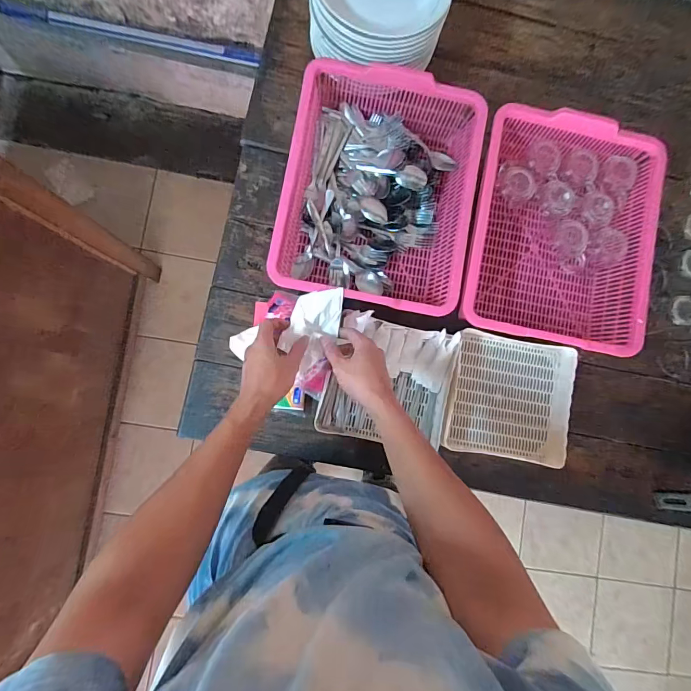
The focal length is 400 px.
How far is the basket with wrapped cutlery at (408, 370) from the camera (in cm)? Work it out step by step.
Edge pixels: (372, 311), (346, 436)
Physical size ~ 22.2 cm
Apparent size = sqrt((372 - 346)**2 + (436 - 311)**2) = 128 px
Depth = focal length * physical size / apparent size = 400 * 22.2 / 128 = 69.4 cm
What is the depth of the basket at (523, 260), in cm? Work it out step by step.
Edge pixels: (589, 113), (550, 342)
Physical size ~ 41.4 cm
Apparent size = sqrt((589 - 550)**2 + (342 - 113)**2) = 232 px
Depth = focal length * physical size / apparent size = 400 * 41.4 / 232 = 71.4 cm
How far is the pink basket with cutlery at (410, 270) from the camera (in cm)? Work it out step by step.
Edge pixels: (404, 68), (360, 302)
Physical size ~ 41.3 cm
Apparent size = sqrt((404 - 360)**2 + (302 - 68)**2) = 238 px
Depth = focal length * physical size / apparent size = 400 * 41.3 / 238 = 69.4 cm
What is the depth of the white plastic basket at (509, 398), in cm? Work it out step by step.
Edge pixels: (450, 388), (570, 408)
Physical size ~ 21.9 cm
Apparent size = sqrt((570 - 450)**2 + (408 - 388)**2) = 122 px
Depth = focal length * physical size / apparent size = 400 * 21.9 / 122 = 71.8 cm
